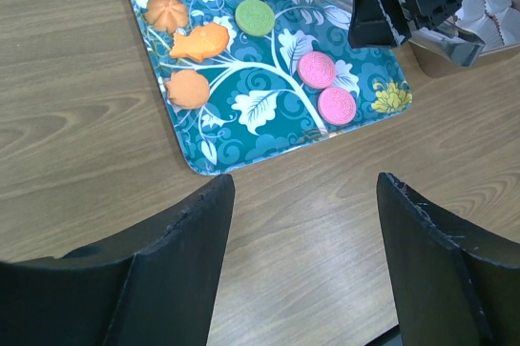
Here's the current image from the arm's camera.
### With a forward move of 40 cm, do the fingertips end up beyond where they'd be level with the teal floral tray at (x=286, y=121)?
Yep.

### Quick question: if the gripper goes left, does it move toward the teal floral tray at (x=286, y=121)?
Yep.

